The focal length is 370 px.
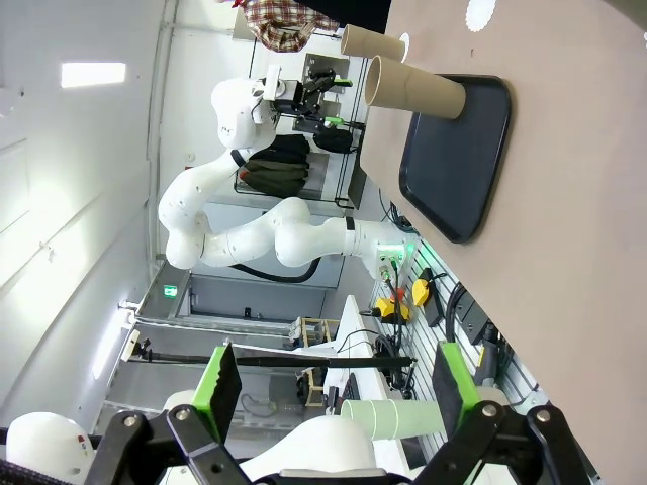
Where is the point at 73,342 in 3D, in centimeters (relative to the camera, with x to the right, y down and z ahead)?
(-200.8, 72.8, 235.4)

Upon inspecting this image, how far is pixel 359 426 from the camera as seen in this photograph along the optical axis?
0.399 meters

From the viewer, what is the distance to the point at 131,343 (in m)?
0.653

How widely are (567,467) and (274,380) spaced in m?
3.921

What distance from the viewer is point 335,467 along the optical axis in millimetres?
348

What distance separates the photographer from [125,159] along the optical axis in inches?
122.89

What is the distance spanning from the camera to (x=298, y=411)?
3506mm

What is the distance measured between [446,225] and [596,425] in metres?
0.403

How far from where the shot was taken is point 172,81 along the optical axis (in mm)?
3668

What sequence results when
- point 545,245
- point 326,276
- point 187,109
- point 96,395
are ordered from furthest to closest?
point 326,276
point 187,109
point 96,395
point 545,245

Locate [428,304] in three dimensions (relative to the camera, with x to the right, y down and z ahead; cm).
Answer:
(25.9, 13.6, 89.0)

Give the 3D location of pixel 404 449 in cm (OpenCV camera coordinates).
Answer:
(20.7, 51.8, 84.0)

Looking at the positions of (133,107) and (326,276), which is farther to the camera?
(326,276)

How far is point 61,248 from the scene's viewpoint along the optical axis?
2.077 meters

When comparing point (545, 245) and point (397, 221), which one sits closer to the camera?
point (545, 245)

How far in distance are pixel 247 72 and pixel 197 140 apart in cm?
99.9

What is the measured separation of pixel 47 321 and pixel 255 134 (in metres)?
2.153

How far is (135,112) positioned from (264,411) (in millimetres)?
3295

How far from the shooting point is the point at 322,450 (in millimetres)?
367

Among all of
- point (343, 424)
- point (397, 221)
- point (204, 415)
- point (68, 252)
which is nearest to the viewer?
point (204, 415)

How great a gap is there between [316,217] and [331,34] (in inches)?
86.45

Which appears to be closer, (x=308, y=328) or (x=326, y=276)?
(x=308, y=328)

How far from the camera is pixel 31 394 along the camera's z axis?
1.692 m
